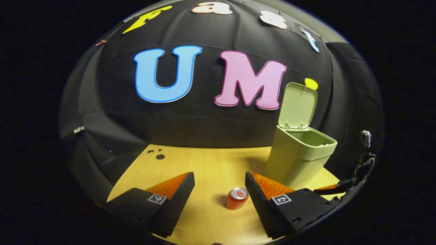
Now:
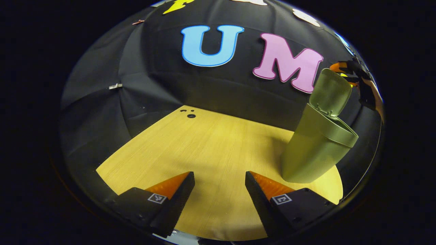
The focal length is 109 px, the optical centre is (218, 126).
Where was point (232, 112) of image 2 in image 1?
[201, 145]
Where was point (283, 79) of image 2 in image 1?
[247, 102]
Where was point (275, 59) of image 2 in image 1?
[237, 81]
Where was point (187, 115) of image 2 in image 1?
[156, 157]
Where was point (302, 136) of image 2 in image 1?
[282, 161]
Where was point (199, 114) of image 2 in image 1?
[168, 153]
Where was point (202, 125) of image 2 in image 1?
[174, 165]
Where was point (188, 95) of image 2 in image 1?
[151, 134]
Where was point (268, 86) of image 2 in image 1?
[233, 113]
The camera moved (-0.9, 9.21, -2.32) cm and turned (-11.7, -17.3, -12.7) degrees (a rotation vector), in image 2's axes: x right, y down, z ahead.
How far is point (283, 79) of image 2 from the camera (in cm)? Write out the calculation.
In image 1: (247, 102)
Lens distortion: too large to triangulate
Depth ≈ 44.4 cm
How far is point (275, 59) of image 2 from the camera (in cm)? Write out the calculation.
In image 1: (237, 81)
Lens distortion: too large to triangulate
Depth ≈ 38.8 cm
